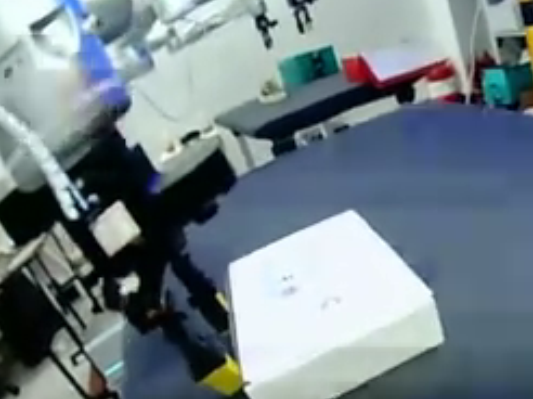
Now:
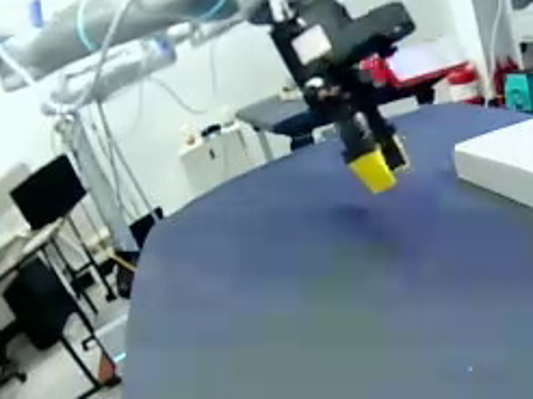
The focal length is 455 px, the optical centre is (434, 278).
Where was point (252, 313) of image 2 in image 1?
hidden
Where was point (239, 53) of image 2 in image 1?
[217, 56]
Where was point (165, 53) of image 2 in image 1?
[143, 60]
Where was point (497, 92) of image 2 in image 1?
[475, 87]
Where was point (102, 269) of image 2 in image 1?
[87, 282]
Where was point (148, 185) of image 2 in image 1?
hidden
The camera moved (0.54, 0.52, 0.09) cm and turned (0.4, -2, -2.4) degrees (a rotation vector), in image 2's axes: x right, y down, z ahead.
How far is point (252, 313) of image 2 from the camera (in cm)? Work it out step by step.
In image 1: hidden, so can't triangulate
Depth by eye ~ 41.9 cm
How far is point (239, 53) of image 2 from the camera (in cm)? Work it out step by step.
In image 1: (217, 56)
Lens distortion: too large to triangulate
Depth by eye ~ 278.0 cm
